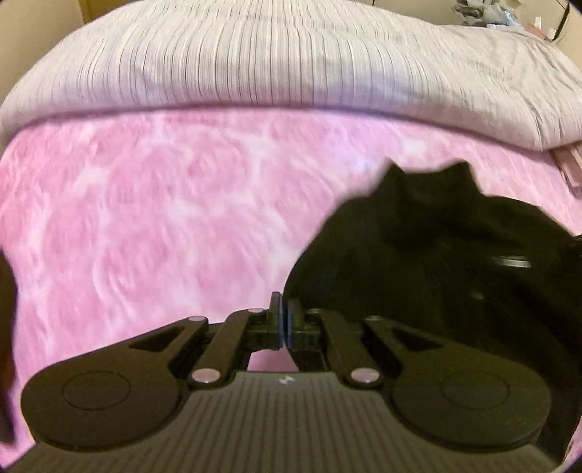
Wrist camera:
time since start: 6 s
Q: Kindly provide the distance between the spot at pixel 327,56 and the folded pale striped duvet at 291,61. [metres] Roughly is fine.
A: 0.06 meters.
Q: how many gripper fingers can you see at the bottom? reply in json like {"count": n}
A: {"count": 2}
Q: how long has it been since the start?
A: 6 seconds
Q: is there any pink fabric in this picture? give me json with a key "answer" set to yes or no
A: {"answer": "yes"}
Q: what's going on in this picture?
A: a black robot gripper is over a pink patterned blanket with a dark, blurry item on it, and a pale striped duvet lies folded behind.
